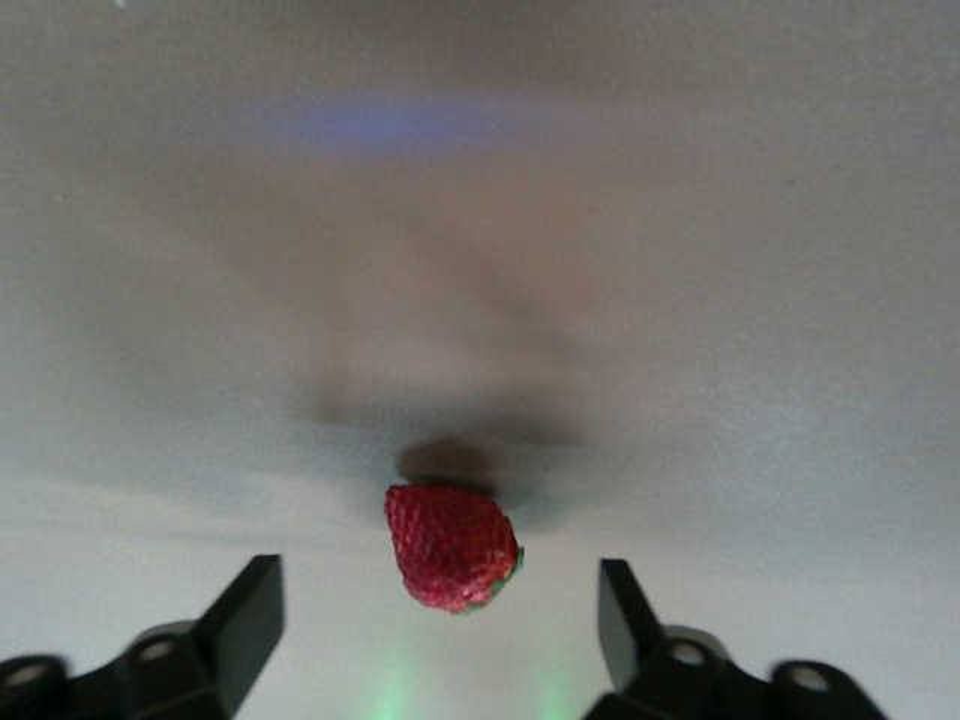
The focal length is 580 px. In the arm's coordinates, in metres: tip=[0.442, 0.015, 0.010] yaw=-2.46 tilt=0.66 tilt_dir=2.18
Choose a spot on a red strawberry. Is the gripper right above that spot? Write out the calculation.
Red strawberry: pixel (455, 543)
Spot straight below the gripper: (445, 573)
Gap right in the picture ~ 0.003 m
Gap up in the picture ~ 0.021 m
Picture right, in the arm's axes = (cos(yaw), sin(yaw)) = (cos(-2.46), sin(-2.46)) = (-0.777, -0.630)
Picture up, in the arm's axes = (-sin(yaw), cos(yaw)) = (0.630, -0.777)
Move = gap right * picture right + gap up * picture up = 0.003 * (-0.777, -0.630) + 0.021 * (0.630, -0.777) = (0.011, -0.018) m
Goal = tip + move = (0.442, 0.015) + (0.011, -0.018) = (0.453, -0.003) m
Length of the move = sqrt(0.011**2 + (-0.018)**2) = 0.021 m
Lined up (within 0.02 m)? 0.021 >= 0.02, so no
